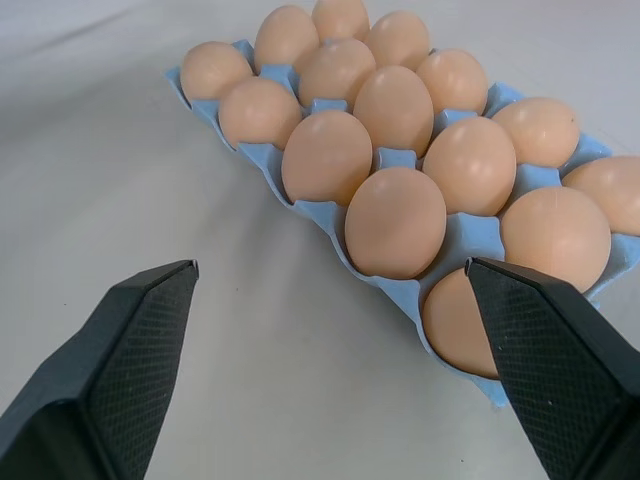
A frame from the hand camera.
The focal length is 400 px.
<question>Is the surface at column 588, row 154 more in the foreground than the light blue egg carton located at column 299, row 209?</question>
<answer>no</answer>
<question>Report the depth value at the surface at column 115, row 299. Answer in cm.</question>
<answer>Depth: 7.1 cm.</answer>
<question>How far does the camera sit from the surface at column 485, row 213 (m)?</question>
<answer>The camera is 0.167 m from the surface at column 485, row 213.</answer>
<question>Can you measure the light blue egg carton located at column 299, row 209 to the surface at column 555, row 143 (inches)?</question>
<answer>I get 4.7 in.</answer>
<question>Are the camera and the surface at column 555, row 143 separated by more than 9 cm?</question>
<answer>yes</answer>
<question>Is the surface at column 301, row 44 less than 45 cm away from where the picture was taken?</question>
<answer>yes</answer>
